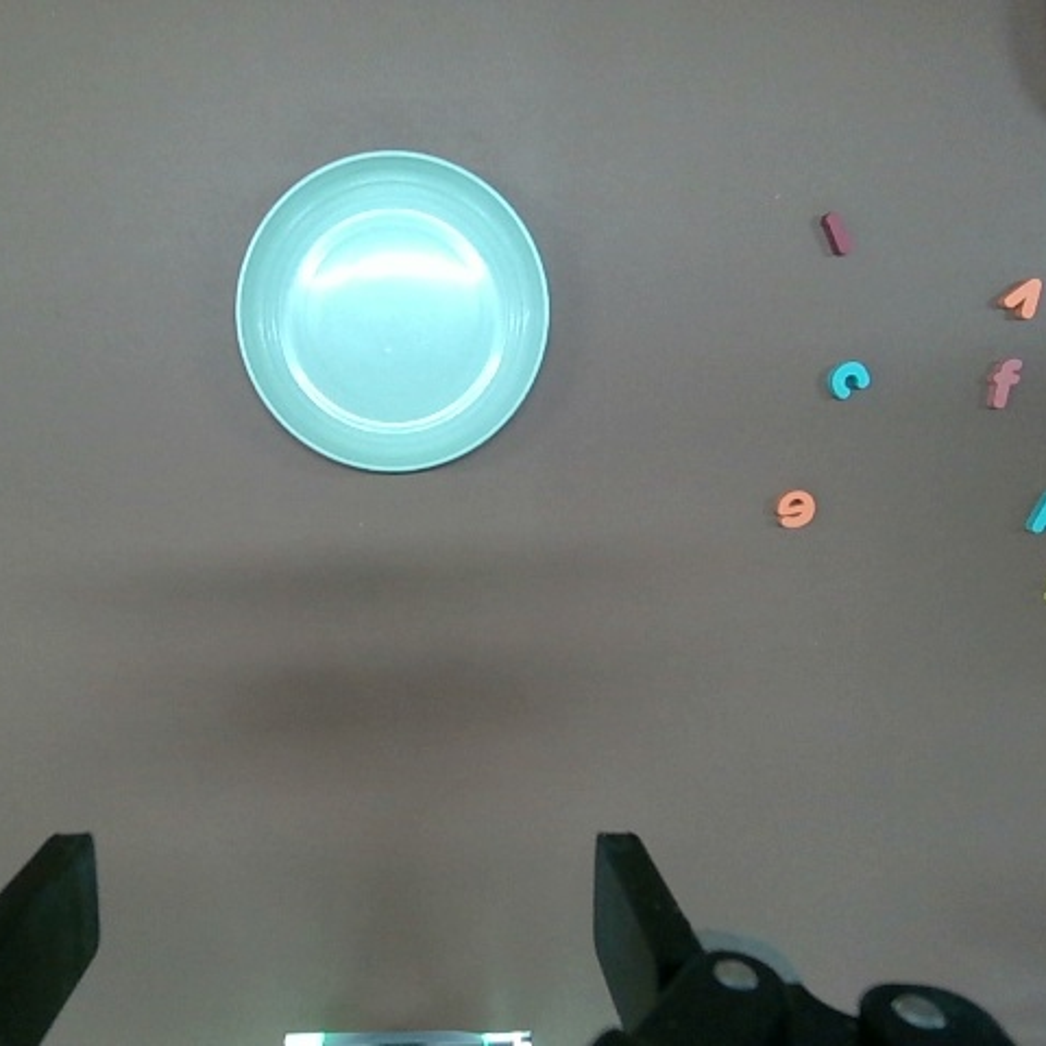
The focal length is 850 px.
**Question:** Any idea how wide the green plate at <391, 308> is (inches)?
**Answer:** That'd be about 7.8 inches.

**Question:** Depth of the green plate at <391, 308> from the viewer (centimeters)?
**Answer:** 54.7 centimeters.

